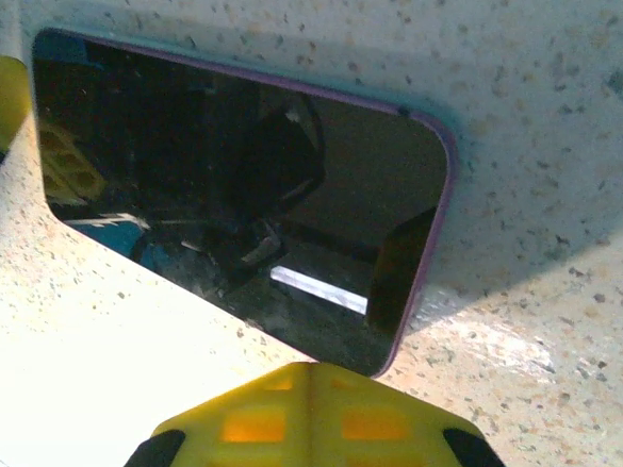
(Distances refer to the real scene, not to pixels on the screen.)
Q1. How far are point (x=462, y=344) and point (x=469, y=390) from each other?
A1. roughly 1.5 centimeters

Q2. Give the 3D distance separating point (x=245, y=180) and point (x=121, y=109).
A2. roughly 5.1 centimeters

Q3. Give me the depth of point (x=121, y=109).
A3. roughly 13.6 centimeters

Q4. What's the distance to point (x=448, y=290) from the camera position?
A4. roughly 11.2 centimeters

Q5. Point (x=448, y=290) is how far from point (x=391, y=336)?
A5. roughly 2.1 centimeters

